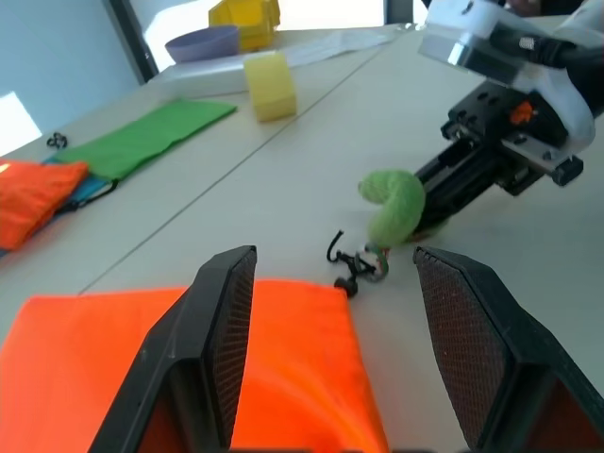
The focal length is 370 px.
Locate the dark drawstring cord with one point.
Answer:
(351,269)

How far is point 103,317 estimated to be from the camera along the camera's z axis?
20.8 centimetres

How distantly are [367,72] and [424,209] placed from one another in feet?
1.16

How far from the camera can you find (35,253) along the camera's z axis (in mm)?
321

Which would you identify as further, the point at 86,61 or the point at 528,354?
the point at 86,61

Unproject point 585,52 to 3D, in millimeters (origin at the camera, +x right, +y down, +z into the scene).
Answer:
(119, -74, 154)

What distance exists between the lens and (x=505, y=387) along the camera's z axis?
6.3cm

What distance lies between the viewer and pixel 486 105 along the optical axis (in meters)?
0.20

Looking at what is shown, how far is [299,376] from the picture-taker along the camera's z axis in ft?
0.52

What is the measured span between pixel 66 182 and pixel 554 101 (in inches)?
16.63

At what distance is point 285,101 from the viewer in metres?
0.42

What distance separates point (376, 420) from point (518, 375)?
0.10m

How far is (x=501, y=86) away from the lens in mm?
194

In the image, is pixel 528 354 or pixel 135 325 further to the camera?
pixel 135 325

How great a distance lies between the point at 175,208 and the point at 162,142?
15.3cm

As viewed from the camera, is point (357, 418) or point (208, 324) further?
point (357, 418)

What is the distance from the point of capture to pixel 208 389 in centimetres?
6.4

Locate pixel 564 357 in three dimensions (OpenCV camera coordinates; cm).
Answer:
(4.4, 2.2, 6.2)
